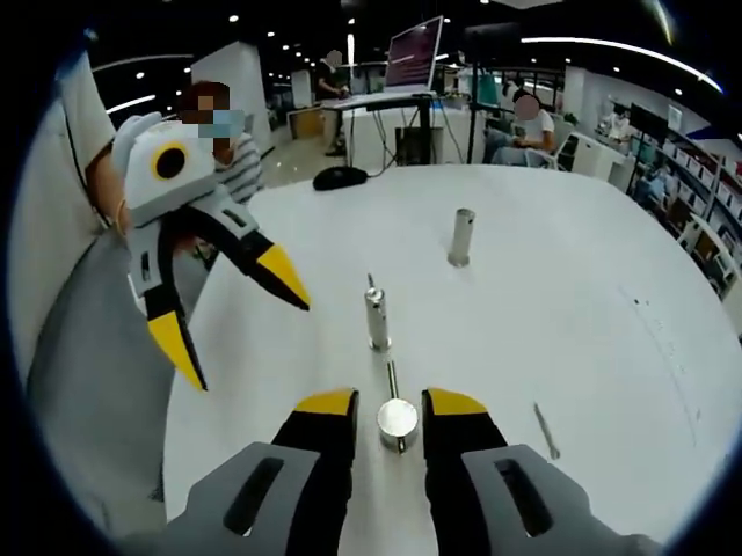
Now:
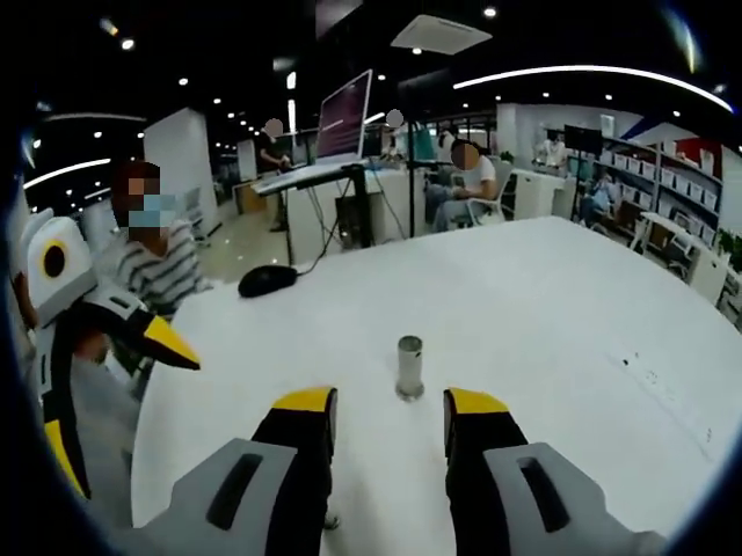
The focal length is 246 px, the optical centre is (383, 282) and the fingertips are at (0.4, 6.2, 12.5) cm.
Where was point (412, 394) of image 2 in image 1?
[459, 262]
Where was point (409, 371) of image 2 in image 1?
[462, 238]
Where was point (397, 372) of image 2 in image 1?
[449, 249]
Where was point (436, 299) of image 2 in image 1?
[488, 210]
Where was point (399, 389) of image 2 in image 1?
[450, 259]
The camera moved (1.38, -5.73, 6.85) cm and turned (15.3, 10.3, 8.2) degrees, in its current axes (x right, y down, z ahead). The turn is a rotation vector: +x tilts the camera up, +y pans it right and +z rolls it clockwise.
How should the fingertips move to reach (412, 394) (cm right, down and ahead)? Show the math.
Same point in image 1: (459, 262)
Lens distortion: too large to triangulate
Depth by eye ≈ 20.4 cm
Right of the camera ≈ 2.6 cm
Down from the camera ≈ 10.0 cm
From the fingertips = (right, down, depth) − fingertips = (2.6, 10.0, 20.4) − (0.4, 6.2, 12.5) = (2.2, 3.8, 7.9) cm
Between the fingers? no
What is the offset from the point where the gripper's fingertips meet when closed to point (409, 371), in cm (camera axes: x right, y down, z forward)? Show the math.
Same point in image 1: (462, 238)
Lens distortion: too large to triangulate
Depth by eye ≈ 18.8 cm
Right of the camera ≈ 2.1 cm
Down from the camera ≈ 7.1 cm
From the fingertips = (right, down, depth) − fingertips = (2.1, 7.1, 18.8) − (0.4, 6.2, 12.5) = (1.7, 0.9, 6.3) cm
Between the fingers? no
